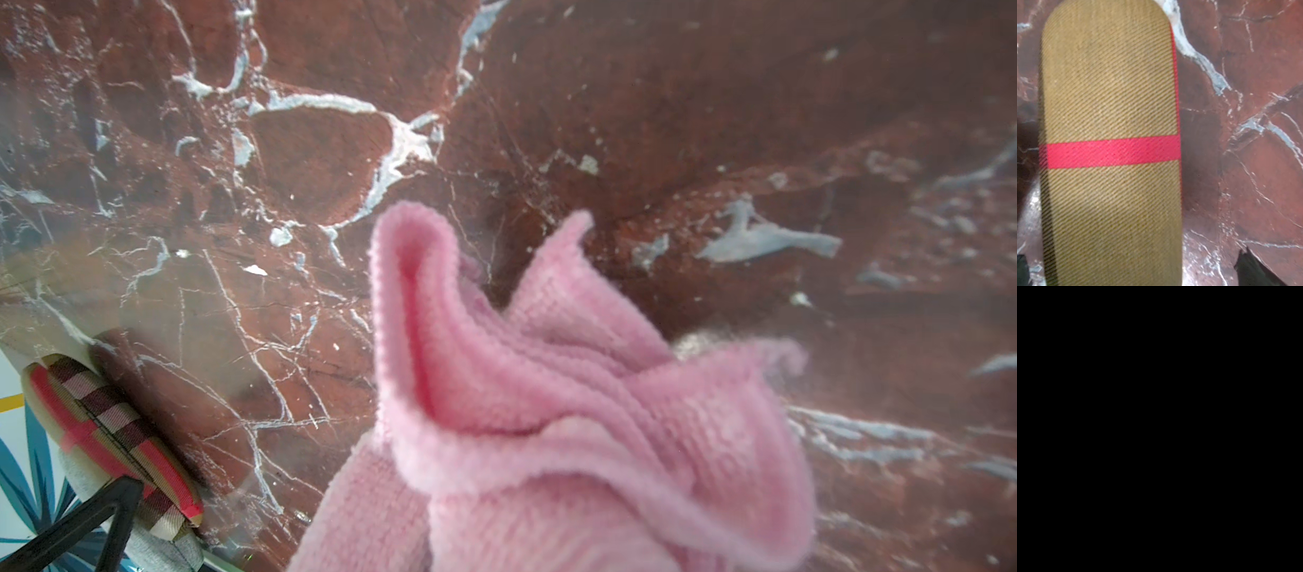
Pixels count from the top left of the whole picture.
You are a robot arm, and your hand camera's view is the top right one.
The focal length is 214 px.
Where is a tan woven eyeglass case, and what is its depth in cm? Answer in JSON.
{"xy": [1109, 150], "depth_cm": 8.1}
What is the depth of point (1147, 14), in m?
0.085
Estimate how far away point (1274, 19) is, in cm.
12.5
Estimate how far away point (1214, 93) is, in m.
0.124
